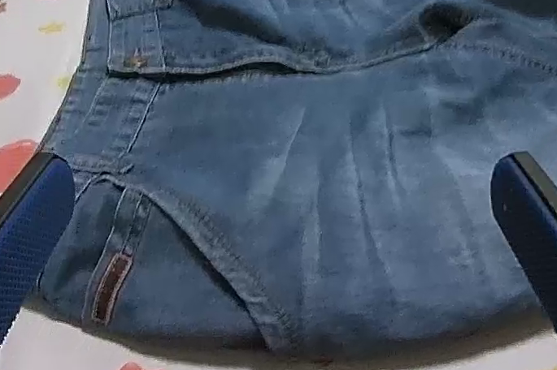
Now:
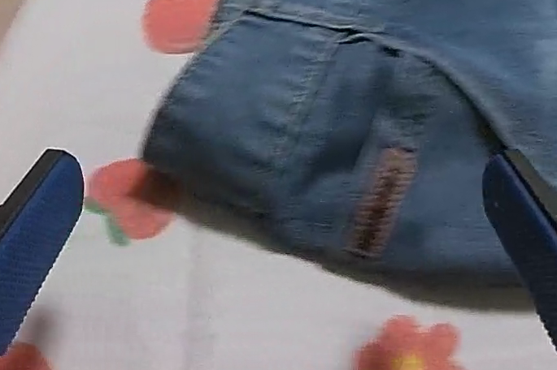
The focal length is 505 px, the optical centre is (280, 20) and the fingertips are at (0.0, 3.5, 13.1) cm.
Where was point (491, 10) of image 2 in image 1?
[236, 136]
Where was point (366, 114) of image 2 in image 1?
[101, 231]
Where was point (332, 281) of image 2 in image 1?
[88, 340]
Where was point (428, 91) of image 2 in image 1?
[140, 214]
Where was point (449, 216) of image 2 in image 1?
[157, 299]
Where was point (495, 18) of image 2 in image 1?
[237, 143]
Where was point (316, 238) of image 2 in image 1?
[74, 312]
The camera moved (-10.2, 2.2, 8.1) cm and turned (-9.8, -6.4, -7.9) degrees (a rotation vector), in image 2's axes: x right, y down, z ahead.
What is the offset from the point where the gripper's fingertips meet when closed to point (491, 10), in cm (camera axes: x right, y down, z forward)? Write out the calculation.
Match in image 1: (236, 136)
Lens distortion: too large to triangulate
Estimated depth ≈ 22.7 cm
Right of the camera ≈ 10.1 cm
Down from the camera ≈ -0.5 cm
From the fingertips = (right, down, depth) - fingertips = (10.1, -0.5, 22.7) - (0.0, 3.5, 13.1) = (10.1, -4.0, 9.6) cm
Between the fingers? no
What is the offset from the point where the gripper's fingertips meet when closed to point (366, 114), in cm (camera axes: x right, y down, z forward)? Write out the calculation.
Match in image 1: (101, 231)
Lens distortion: too large to triangulate
Estimated depth ≈ 16.3 cm
Right of the camera = (x - centre x) × depth / focal length = (366 - 280) × 16.3 / 505 = 2.8 cm
Down from the camera = (y - centre y) × depth / focal length = (114 - 20) × 16.3 / 505 = 3.0 cm
From the fingertips = (right, down, depth) - fingertips = (2.8, 3.0, 16.3) - (0.0, 3.5, 13.1) = (2.8, -0.5, 3.2) cm
Between the fingers? no
